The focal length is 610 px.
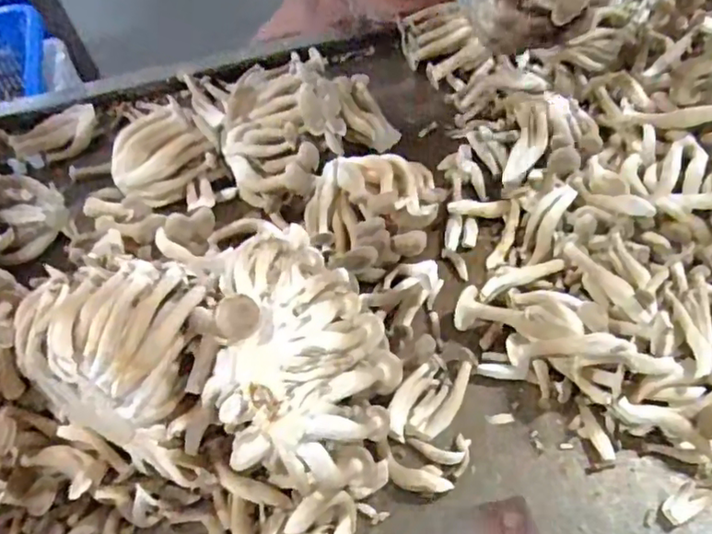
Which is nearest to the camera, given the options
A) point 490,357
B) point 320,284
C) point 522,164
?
point 320,284

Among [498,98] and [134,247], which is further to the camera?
[498,98]

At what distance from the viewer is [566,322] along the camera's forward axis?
53.8 cm

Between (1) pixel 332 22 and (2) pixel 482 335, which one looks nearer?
(2) pixel 482 335

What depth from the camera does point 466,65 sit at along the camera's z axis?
0.782 metres

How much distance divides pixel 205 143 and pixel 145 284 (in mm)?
287

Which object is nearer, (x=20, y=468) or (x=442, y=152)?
(x=20, y=468)

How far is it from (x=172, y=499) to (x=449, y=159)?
468 millimetres

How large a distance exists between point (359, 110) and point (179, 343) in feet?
1.275

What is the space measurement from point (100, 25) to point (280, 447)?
122.7 centimetres

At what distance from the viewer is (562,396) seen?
0.557 m

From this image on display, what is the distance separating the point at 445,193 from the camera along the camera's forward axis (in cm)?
66.5

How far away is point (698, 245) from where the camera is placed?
598 mm

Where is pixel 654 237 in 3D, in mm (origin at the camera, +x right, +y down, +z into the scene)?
(298, -29, 605)

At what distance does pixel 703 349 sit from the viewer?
53.4 cm

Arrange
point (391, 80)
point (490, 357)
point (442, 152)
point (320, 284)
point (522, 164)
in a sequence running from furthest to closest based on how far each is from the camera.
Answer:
1. point (391, 80)
2. point (442, 152)
3. point (522, 164)
4. point (490, 357)
5. point (320, 284)

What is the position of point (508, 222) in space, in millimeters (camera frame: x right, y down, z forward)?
(166, -49, 662)

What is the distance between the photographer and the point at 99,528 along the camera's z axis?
1.731 ft

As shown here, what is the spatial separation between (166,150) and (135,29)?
0.787 m

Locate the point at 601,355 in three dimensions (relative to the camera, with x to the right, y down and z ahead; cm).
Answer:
(20.3, 7.3, 50.3)

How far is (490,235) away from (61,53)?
1119 mm

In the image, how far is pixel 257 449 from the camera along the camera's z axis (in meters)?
0.459

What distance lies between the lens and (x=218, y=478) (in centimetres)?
51.5
